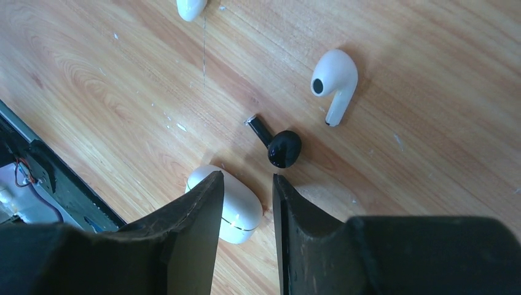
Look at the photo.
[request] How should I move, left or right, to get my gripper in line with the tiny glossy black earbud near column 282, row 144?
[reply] Right
